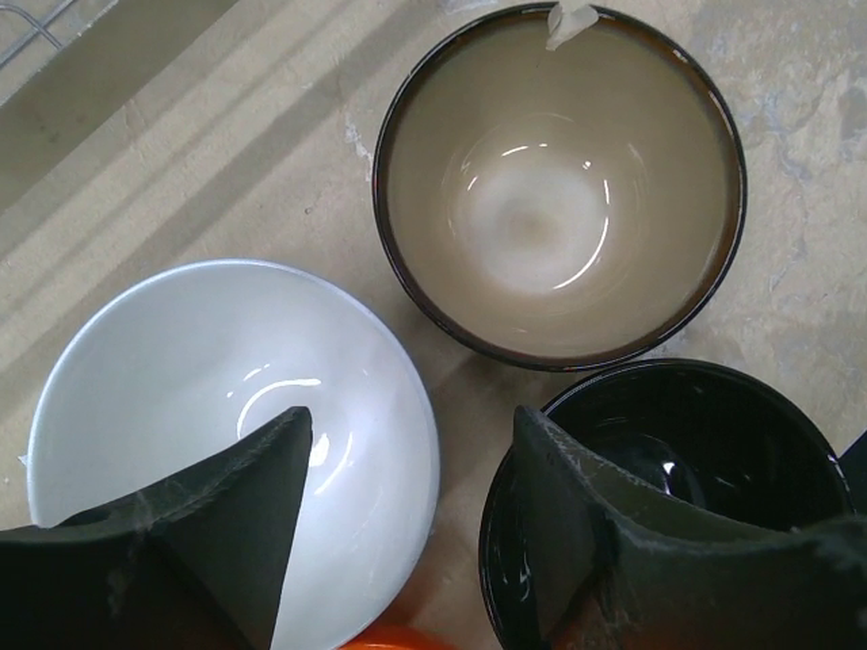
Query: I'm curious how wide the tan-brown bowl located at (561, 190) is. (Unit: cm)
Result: about 11.2 centimetres
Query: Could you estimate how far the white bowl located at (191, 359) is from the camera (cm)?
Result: about 18.6 centimetres
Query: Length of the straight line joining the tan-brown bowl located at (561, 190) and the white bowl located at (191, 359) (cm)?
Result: about 15.3 centimetres
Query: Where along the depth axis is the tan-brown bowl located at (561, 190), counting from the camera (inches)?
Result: about 8.2 inches
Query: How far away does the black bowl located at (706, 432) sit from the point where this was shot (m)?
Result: about 0.183 metres
